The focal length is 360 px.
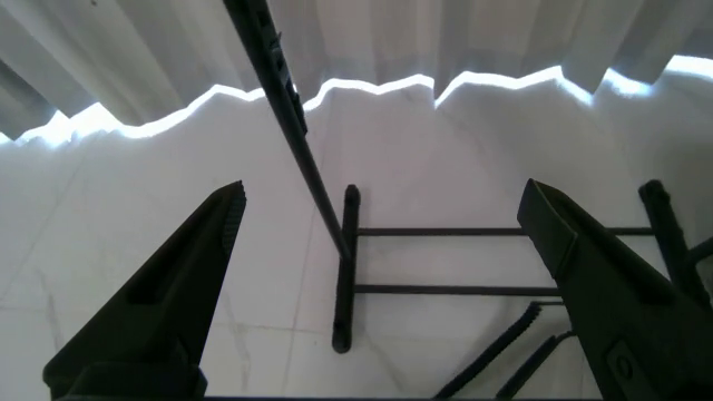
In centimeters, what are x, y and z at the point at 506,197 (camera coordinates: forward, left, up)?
(88.8, -37.3, 1.7)

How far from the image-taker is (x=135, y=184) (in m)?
1.03

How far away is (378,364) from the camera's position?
722 millimetres

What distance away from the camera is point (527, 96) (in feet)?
3.33

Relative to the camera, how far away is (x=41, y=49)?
2.890 ft

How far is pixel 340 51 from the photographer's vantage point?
3.235 ft

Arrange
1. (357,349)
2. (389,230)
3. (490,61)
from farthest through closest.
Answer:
1. (490,61)
2. (389,230)
3. (357,349)

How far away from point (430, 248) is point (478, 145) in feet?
1.07

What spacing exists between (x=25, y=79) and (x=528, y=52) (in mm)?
1377

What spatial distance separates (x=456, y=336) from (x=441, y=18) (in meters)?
0.74

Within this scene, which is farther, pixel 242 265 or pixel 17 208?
pixel 17 208

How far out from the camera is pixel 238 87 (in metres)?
1.11

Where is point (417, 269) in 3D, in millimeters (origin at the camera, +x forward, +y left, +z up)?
(824, -143, -146)

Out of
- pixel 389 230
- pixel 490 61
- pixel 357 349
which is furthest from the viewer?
pixel 490 61

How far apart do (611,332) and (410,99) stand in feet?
3.24

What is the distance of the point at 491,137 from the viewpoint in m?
0.97

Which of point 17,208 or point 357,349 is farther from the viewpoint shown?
point 17,208

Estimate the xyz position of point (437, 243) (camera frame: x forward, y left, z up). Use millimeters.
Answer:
(849, -194, -91)

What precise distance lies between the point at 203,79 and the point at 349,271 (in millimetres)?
745

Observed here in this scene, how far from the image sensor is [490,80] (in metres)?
1.06

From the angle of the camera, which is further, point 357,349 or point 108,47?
point 108,47

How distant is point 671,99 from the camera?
3.097 feet

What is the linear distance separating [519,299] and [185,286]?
76.1 centimetres
